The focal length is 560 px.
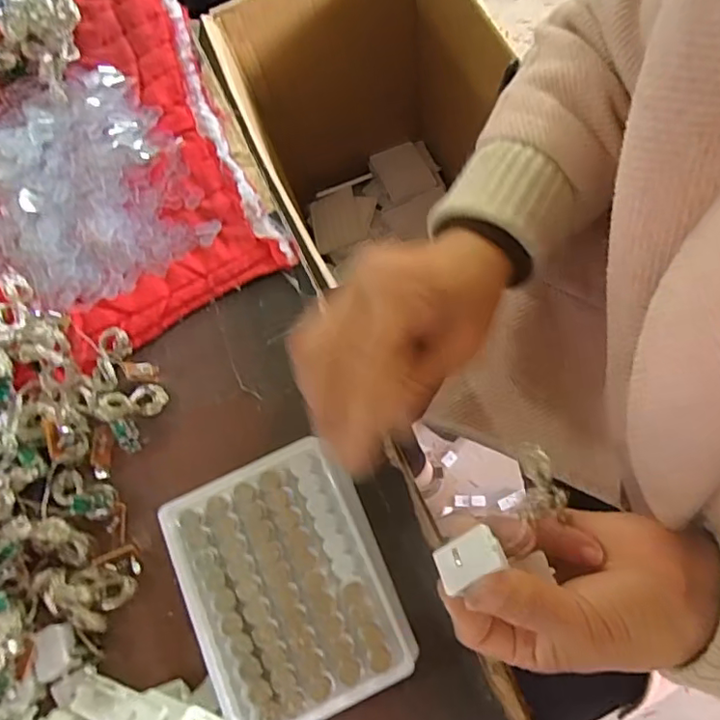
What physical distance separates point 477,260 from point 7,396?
0.946 ft

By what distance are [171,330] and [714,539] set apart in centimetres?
33.9

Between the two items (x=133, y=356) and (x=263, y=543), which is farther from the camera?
(x=133, y=356)

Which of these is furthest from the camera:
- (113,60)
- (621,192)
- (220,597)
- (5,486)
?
(113,60)

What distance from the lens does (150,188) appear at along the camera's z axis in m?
0.41

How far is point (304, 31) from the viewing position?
83.3cm

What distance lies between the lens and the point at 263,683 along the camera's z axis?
0.938 ft

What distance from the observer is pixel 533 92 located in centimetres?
31.7

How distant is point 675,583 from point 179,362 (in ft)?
1.02

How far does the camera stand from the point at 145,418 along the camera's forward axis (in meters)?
0.37

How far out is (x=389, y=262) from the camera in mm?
261

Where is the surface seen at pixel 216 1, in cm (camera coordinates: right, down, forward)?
(-18.8, -48.2, 77.7)

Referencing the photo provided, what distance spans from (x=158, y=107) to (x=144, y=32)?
76 millimetres

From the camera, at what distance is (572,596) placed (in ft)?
0.75

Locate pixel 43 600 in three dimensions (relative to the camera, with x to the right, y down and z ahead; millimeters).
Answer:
(-171, 132, 329)

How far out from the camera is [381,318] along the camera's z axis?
0.814ft

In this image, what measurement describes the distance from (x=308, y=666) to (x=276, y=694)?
1.9 cm

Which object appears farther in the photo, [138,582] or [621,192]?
[138,582]

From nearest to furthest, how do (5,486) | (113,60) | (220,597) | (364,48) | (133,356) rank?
(220,597) → (5,486) → (133,356) → (113,60) → (364,48)

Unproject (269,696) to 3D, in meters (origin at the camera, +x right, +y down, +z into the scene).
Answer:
(-0.043, 0.165, 0.283)

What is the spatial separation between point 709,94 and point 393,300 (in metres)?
0.14

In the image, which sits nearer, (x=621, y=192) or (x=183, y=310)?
(x=621, y=192)

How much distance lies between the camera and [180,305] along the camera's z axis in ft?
1.25
